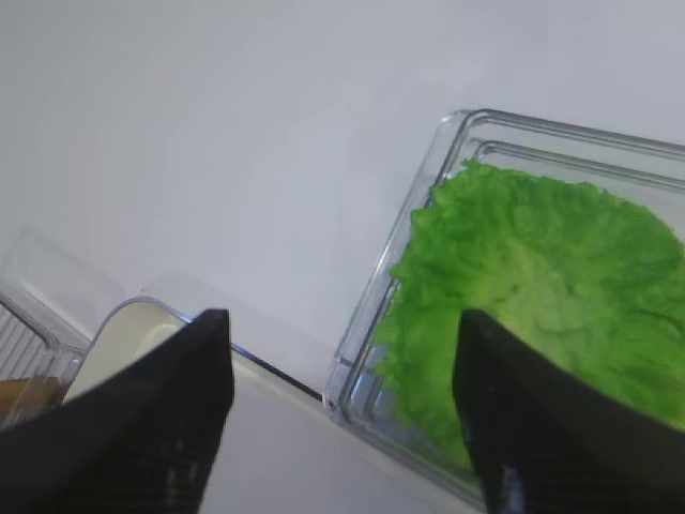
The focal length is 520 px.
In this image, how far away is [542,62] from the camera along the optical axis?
0.294m

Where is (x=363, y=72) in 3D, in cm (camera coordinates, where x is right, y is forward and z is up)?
(1.2, 34.3, 11.0)

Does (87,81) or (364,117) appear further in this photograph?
(87,81)

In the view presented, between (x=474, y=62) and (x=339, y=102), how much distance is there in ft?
0.286

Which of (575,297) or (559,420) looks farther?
(575,297)

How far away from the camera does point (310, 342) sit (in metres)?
0.287

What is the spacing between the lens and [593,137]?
26.2 cm

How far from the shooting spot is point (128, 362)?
32.7 centimetres

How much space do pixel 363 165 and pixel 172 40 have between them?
230mm

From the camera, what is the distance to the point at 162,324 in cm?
32.7

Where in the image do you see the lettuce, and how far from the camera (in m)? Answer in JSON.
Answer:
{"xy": [535, 269], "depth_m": 0.213}

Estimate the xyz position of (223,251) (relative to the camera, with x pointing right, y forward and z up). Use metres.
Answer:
(-0.078, 0.335, -0.007)

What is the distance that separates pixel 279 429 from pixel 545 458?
0.727ft

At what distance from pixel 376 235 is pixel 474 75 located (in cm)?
11.1

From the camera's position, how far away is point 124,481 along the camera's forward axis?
0.219ft

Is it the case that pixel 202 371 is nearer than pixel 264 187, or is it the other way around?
pixel 202 371

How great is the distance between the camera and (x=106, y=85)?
1.475 feet

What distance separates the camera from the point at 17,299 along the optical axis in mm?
396
